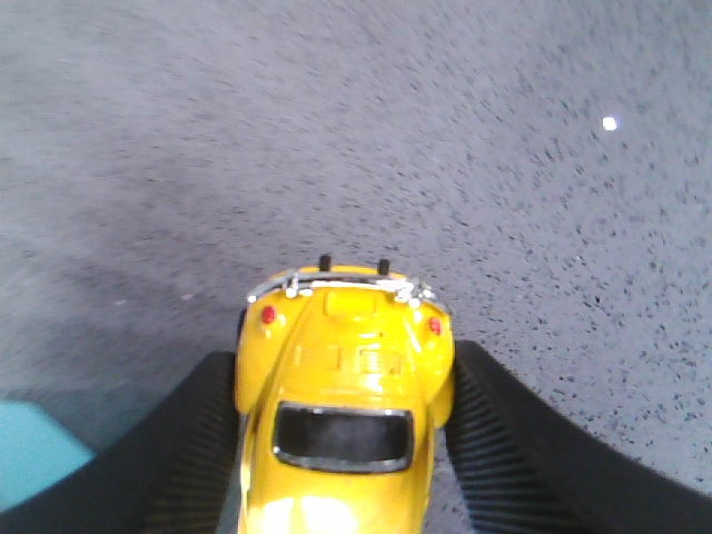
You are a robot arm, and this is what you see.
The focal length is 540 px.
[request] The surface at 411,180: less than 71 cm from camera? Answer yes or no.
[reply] Yes.
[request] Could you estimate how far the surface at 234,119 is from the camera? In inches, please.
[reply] Around 12.9 in.
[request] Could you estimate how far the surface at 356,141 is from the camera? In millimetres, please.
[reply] Around 306 mm.
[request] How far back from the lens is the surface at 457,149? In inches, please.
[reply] Around 11.5 in.
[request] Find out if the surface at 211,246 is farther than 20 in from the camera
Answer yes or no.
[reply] No.
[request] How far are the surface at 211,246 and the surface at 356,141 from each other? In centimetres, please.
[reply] Around 10.2 cm.
